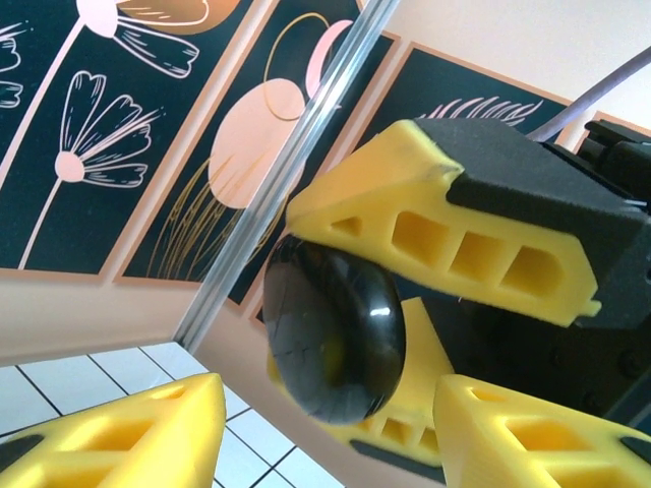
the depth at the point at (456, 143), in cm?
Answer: 8.9 cm
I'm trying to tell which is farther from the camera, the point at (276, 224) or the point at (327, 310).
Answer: the point at (276, 224)
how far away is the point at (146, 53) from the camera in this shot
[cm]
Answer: 45.8 cm
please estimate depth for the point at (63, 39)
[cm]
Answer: 38.1 cm
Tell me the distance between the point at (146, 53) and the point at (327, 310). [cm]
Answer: 48.6 cm
